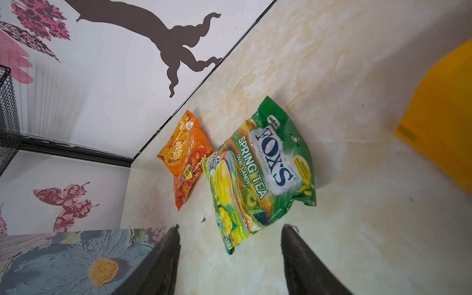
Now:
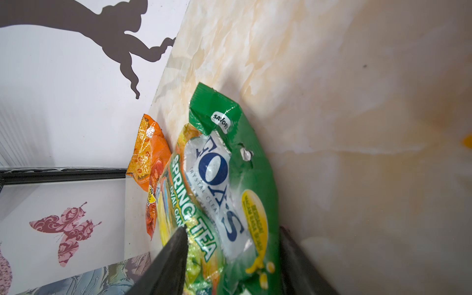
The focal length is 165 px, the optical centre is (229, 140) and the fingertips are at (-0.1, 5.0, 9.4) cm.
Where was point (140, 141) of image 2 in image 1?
[178, 130]
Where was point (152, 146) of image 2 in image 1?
[191, 136]
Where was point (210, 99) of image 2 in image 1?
[270, 107]
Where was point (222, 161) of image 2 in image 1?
[276, 143]
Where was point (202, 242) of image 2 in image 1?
[258, 188]
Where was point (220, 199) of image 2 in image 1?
[271, 165]
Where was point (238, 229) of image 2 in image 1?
[287, 178]
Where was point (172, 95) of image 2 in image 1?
[215, 100]
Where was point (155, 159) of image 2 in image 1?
[197, 145]
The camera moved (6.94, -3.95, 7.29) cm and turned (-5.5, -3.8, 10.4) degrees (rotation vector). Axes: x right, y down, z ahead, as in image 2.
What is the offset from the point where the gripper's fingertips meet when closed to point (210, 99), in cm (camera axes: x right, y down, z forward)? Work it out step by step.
Same point in image 1: (270, 107)
Lens distortion: small
Without the rotation = (270, 107) rotated by (5.5, 3.8, -10.4) degrees = (275, 81)
Shift in x = 275 − 210 = 65 px
Pixels from centre = 275 − 229 = 46 px
Depth = (focal length × move right − pixels from centre × move ahead) / shift = (165 × 6.94 − 46 × 7.29) / 65 = (1145.1 − 335.34) / 65 = 809.76 / 65 = 12.5 cm
Right of the camera ≈ -1.4 cm
Down from the camera ≈ -2.9 cm
Offset = (right, down, depth) − fingertips = (-1.4, -2.9, 12.5) − (-0.1, 5.0, 9.4) = (-1.3, -7.9, 3.1) cm
Would closing now pinch that exact spot? no
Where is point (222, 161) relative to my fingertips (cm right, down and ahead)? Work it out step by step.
Same point in image 1: (276, 143)
Lens distortion: small
Without the rotation = (276, 143) rotated by (5.5, 3.8, -10.4) degrees = (287, 117)
Shift in x = 287 − 222 = 65 px
Pixels from centre = 287 − 229 = 58 px
Depth = (focal length × move right − pixels from centre × move ahead) / shift = (165 × 6.94 − 58 × 7.29) / 65 = (1145.1 − 422.82) / 65 = 722.28 / 65 = 11.1 cm
Right of the camera = (x − centre x) × depth / focal length = (222 − 229) × 11.1 / 165 = -0.5 cm
Down from the camera = (y − centre y) × depth / focal length = (161 − 140) × 11.1 / 165 = 1.4 cm
Offset = (right, down, depth) − fingertips = (-0.5, 1.4, 11.1) − (-0.1, 5.0, 9.4) = (-0.4, -3.6, 1.7) cm
Would closing now pinch that exact spot? no
